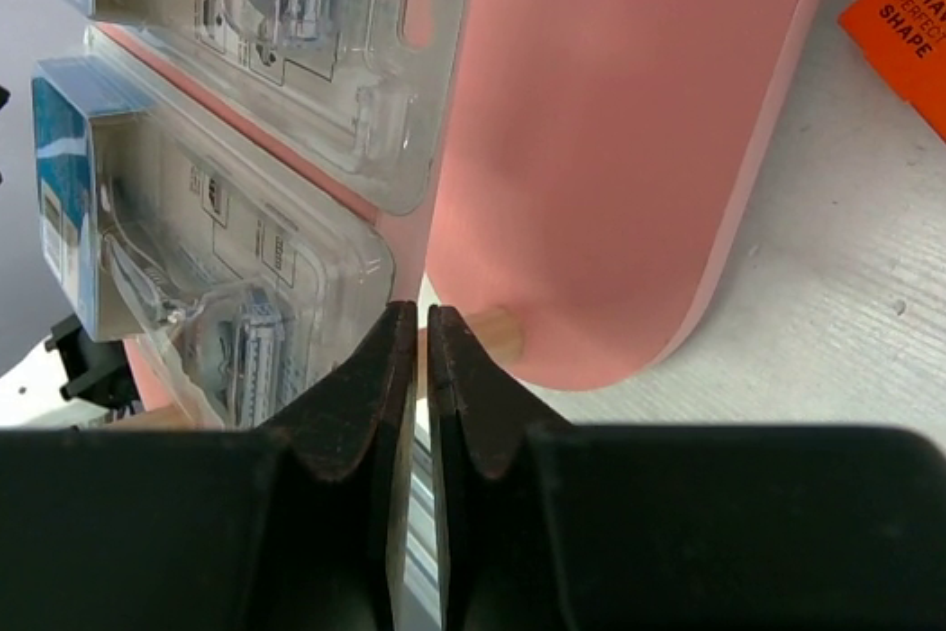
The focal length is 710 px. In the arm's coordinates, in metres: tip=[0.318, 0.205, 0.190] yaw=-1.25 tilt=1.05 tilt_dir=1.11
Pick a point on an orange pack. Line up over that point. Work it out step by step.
Orange pack: at (925, 26)
Going straight down, the gripper lands at: (796, 204)
Error right in the image ≈ 0.040 m
Error up in the image ≈ 0.063 m
Image right, in the arm's axes = (cos(yaw), sin(yaw)) = (cos(-1.25), sin(-1.25)) = (0.315, -0.949)
Image up, in the arm's axes = (-sin(yaw), cos(yaw)) = (0.949, 0.315)
Move = error right × image right + error up × image up = 0.040 × (0.315, -0.949) + 0.063 × (0.949, 0.315) = (0.072, -0.018) m
Goal = tip + move = (0.318, 0.205) + (0.072, -0.018) = (0.390, 0.187) m
Distance to move = √(0.072² + (-0.018)²) = 0.074 m
Lined up to begin with (within 0.02 m)? 0.074 ≥ 0.02, so no
